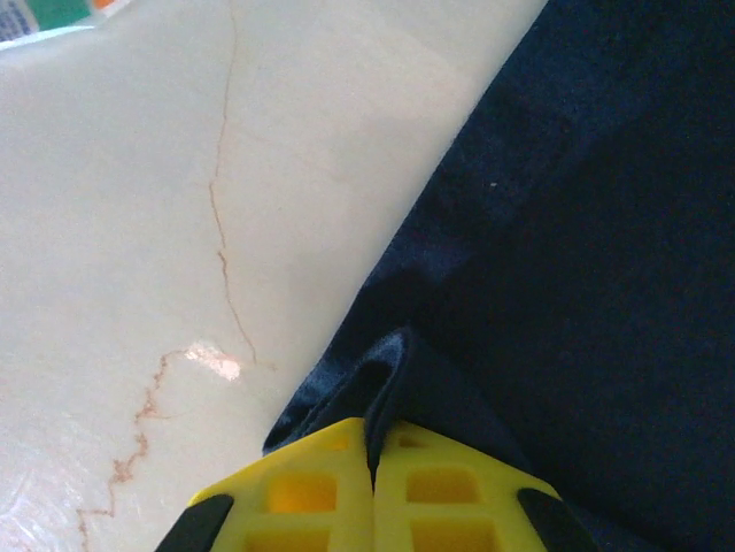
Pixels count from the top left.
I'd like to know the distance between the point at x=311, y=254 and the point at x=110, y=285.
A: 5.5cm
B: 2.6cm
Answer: A
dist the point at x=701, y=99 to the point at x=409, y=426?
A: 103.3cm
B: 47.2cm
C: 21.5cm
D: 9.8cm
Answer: D
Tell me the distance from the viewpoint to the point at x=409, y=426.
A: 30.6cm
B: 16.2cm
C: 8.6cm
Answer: C
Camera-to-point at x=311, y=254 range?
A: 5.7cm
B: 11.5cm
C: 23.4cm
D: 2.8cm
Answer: B
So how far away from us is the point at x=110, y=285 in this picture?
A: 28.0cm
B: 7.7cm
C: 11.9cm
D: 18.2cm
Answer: C
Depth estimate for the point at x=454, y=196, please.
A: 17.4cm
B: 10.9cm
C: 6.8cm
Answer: B
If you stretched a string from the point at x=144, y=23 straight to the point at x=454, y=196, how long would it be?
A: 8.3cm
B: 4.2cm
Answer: A
